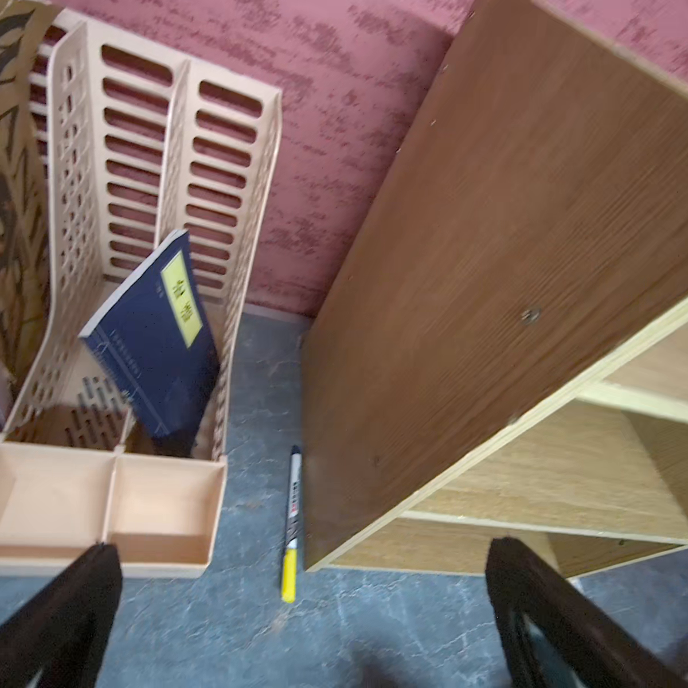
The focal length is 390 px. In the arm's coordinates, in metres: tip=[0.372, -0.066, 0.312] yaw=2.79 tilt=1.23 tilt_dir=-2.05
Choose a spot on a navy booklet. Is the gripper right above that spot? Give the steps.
Navy booklet: at (146, 335)
Going straight down, the gripper lands at: (179, 669)
Gap right in the image ≈ -0.082 m
Gap up in the image ≈ 0.195 m
Image right, in the arm's axes = (cos(yaw), sin(yaw)) = (cos(2.79), sin(2.79)) = (-0.939, 0.344)
Image up, in the arm's axes = (-sin(yaw), cos(yaw)) = (-0.344, -0.939)
Move = gap right × image right + gap up × image up = -0.082 × (-0.939, 0.344) + 0.195 × (-0.344, -0.939) = (0.010, -0.211) m
Goal = tip + move = (0.372, -0.066) + (0.010, -0.211) = (0.382, -0.277) m
Distance to move = √(0.010² + (-0.211)²) = 0.211 m
Lined up (within 0.02 m)? 0.211 ≥ 0.02, so no
